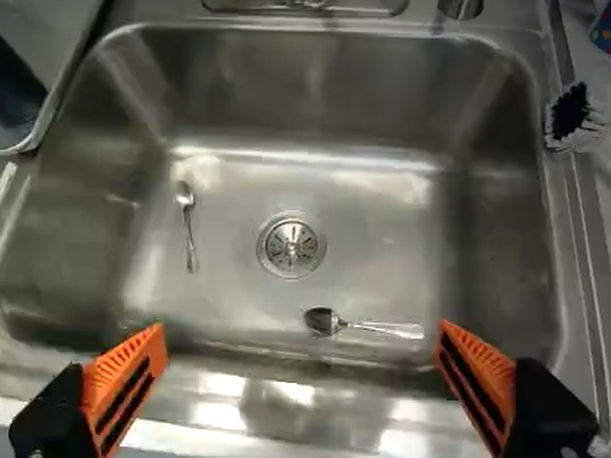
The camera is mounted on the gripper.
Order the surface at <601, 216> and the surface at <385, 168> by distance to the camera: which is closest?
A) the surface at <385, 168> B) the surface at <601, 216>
B
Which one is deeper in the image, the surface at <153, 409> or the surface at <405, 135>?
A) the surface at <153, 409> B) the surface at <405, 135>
B
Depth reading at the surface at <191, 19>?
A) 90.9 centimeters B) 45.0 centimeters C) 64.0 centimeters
B
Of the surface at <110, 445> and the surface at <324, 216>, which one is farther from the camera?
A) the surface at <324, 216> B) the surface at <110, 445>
A
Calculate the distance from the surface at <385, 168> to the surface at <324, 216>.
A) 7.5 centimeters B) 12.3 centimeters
B
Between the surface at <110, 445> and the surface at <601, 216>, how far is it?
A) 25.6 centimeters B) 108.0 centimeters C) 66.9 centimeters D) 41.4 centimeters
D
